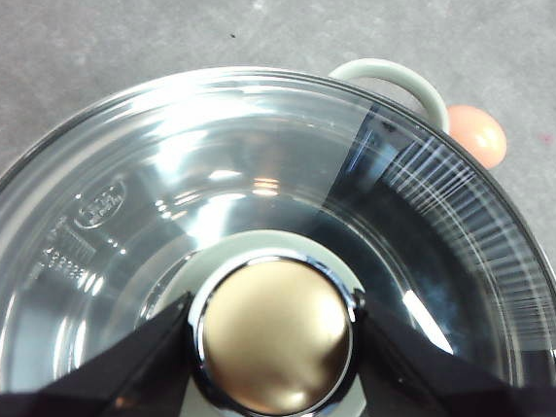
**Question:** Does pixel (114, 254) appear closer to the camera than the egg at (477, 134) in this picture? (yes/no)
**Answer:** Yes

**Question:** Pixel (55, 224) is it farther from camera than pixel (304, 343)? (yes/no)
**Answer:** Yes

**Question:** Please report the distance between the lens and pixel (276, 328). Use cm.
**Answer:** Seen from the camera, pixel (276, 328) lies at a depth of 10.8 cm.

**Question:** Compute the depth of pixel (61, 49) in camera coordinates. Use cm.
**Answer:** The distance from the camera to pixel (61, 49) comes out to 35.3 cm.

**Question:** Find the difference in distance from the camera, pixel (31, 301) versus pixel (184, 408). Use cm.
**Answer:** Pixel (31, 301) is more remote from the camera than pixel (184, 408) by 5.7 cm.

